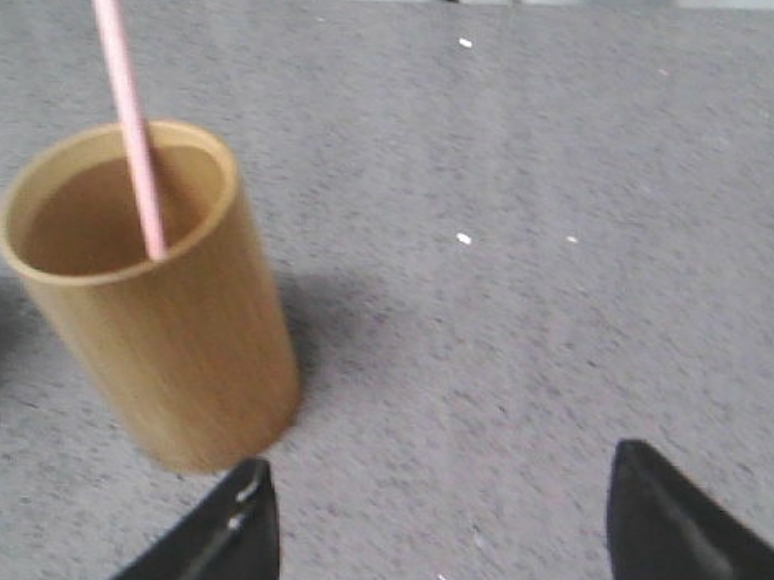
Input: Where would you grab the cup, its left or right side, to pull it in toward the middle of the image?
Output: Right
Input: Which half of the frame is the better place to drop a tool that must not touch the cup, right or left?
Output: Right
